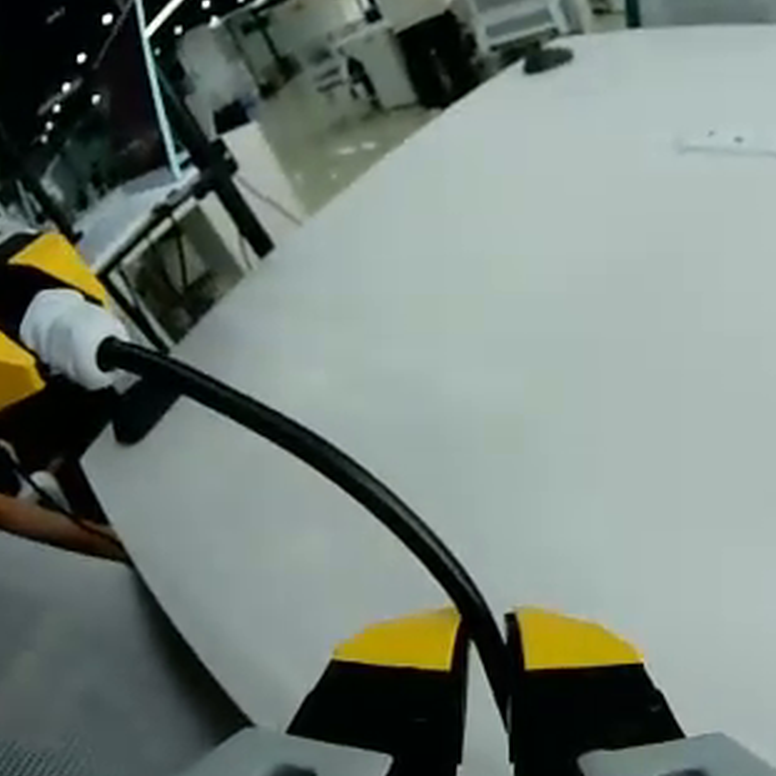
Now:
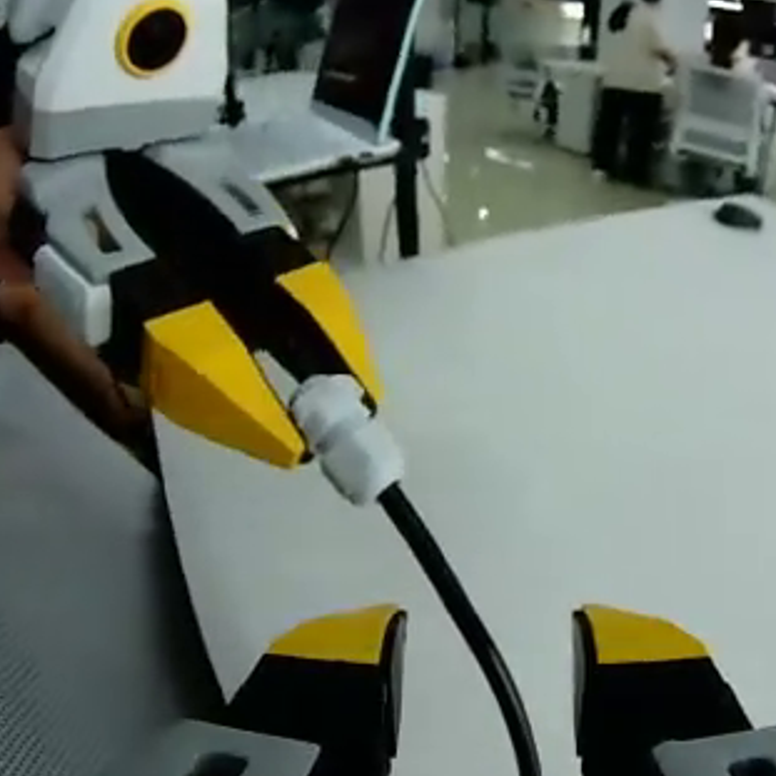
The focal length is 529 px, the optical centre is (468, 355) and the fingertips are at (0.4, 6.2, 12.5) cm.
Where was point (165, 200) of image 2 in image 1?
out of view
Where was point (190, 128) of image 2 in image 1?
out of view
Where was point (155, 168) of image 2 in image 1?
out of view
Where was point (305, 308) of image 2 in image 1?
[32, 266]
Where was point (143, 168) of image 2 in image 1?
out of view
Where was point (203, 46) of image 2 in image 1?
out of view
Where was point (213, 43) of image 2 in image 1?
out of view
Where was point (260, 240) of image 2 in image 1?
[1, 250]
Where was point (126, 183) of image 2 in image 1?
out of view
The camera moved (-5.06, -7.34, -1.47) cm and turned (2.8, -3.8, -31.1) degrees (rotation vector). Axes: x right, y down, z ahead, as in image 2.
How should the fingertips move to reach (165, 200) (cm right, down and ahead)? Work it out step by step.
Match in image 1: out of view, so can't triangulate
Estimated depth ≈ 14.8 cm
Right of the camera ≈ -9.9 cm
Down from the camera ≈ -5.1 cm
From the fingertips = (right, down, depth) - fingertips = (-9.9, -5.1, 14.8) - (0.4, 6.2, 12.5) = (-10.3, -11.3, 2.3) cm
Is that point where the fingertips would close? no
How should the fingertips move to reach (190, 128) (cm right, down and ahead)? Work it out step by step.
Match in image 1: out of view, so can't triangulate
Estimated depth ≈ 16.0 cm
Right of the camera ≈ -10.1 cm
Down from the camera ≈ -8.3 cm
From the fingertips = (right, down, depth) - fingertips = (-10.1, -8.3, 16.0) - (0.4, 6.2, 12.5) = (-10.5, -14.5, 3.5) cm
Is that point where the fingertips would close? no
